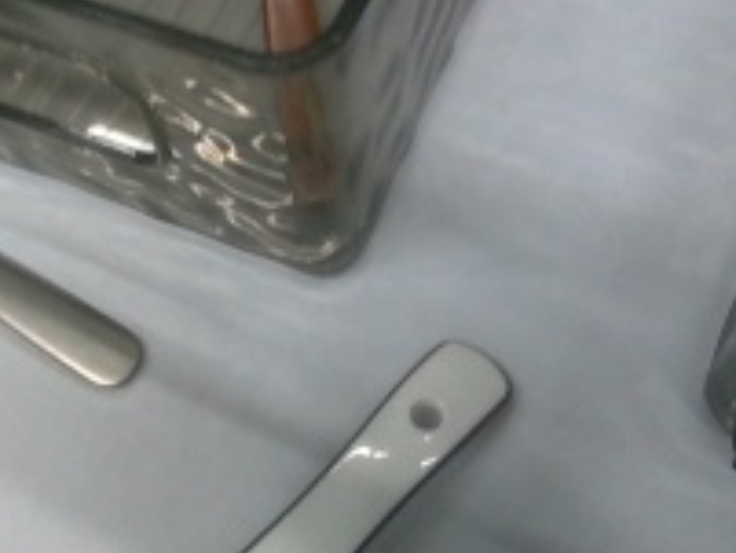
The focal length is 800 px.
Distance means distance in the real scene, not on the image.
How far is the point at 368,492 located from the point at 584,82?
11.0cm

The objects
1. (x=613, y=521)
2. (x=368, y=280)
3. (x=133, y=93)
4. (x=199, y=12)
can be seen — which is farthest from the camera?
(x=199, y=12)

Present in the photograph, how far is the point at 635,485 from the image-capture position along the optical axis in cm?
15.7

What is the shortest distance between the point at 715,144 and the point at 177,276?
0.123 meters

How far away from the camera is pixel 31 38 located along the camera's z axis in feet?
0.410

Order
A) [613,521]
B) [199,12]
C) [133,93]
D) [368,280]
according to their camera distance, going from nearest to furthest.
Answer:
1. [133,93]
2. [613,521]
3. [368,280]
4. [199,12]

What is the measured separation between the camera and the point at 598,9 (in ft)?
0.661

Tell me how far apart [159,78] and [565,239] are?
0.097 metres

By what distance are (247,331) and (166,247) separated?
0.029 meters

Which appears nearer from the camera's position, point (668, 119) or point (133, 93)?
point (133, 93)

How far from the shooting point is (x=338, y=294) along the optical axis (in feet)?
0.568

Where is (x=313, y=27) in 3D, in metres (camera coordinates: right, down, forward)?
(-0.014, -0.062, 0.197)

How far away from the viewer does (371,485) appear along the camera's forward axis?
0.145m

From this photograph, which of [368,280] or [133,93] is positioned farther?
[368,280]

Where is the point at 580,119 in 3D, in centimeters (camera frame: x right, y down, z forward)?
(4.8, -3.6, 18.9)

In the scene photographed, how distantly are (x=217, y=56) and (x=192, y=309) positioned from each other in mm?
79

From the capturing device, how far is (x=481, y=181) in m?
0.184

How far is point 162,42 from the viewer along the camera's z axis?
108 mm

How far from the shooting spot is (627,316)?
17.0 centimetres

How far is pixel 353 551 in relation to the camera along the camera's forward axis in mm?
141

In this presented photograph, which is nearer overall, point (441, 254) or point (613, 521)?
point (613, 521)

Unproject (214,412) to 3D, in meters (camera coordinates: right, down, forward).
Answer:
(-0.032, 0.028, 0.164)
